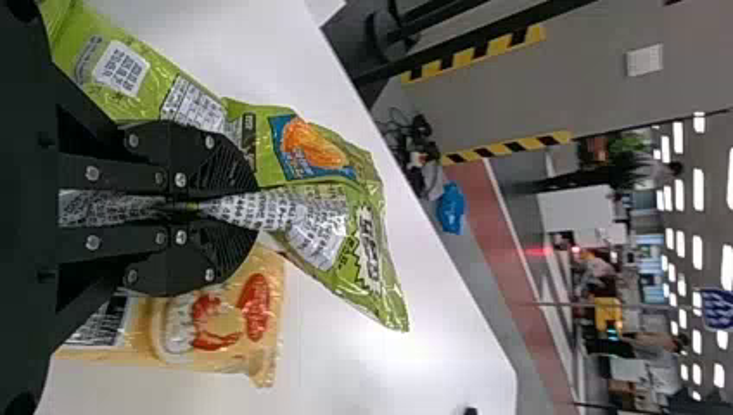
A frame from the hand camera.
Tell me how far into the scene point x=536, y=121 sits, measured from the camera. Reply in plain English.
Seen from the camera, point x=536, y=121 lies at a depth of 210.4 centimeters.
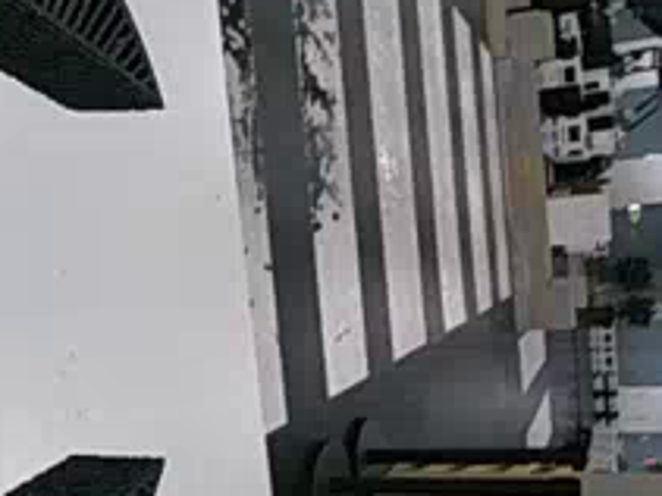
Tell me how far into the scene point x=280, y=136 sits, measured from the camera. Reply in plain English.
Seen from the camera, point x=280, y=136 lies at a depth of 235.2 centimeters.
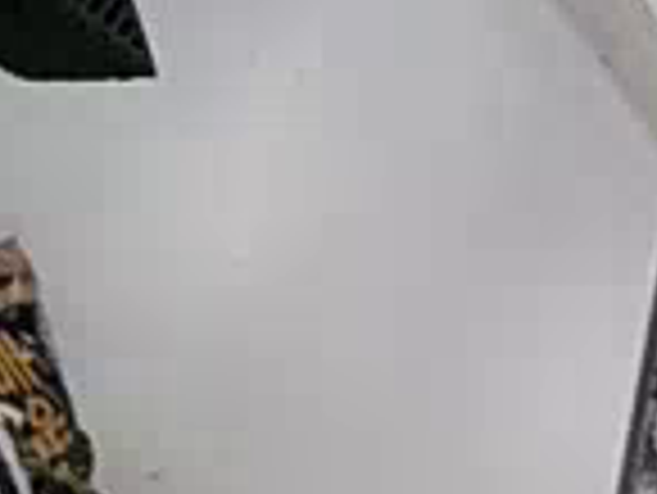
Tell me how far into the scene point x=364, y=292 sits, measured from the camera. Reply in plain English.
Seen from the camera, point x=364, y=292 lies at a depth of 45.3 centimeters.
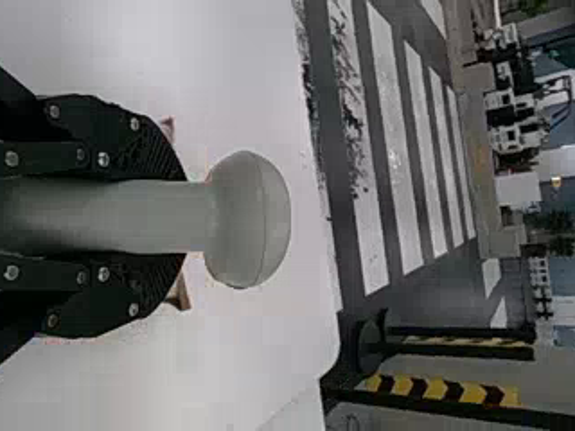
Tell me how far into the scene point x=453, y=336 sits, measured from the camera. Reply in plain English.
Seen from the camera, point x=453, y=336 lies at a depth of 244.8 centimeters.
